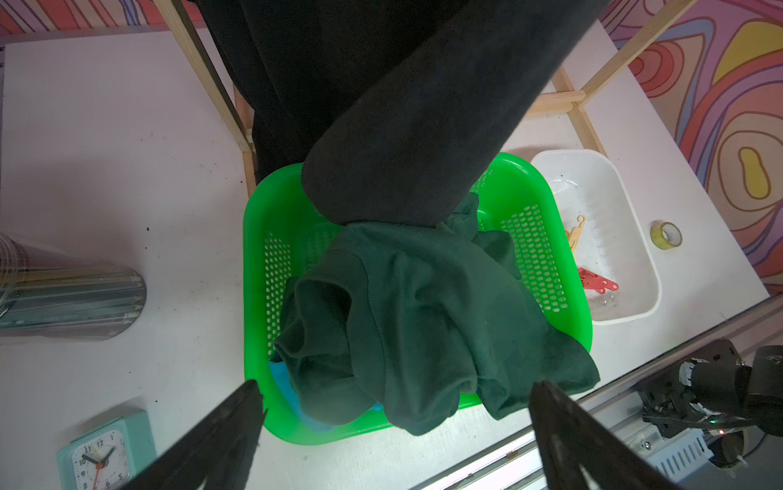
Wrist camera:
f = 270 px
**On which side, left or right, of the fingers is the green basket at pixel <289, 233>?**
left

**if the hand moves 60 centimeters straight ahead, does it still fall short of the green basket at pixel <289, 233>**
nope

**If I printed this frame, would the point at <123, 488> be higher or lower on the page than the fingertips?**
lower

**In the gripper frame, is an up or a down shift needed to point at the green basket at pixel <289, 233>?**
down

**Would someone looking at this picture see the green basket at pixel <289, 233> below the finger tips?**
nope

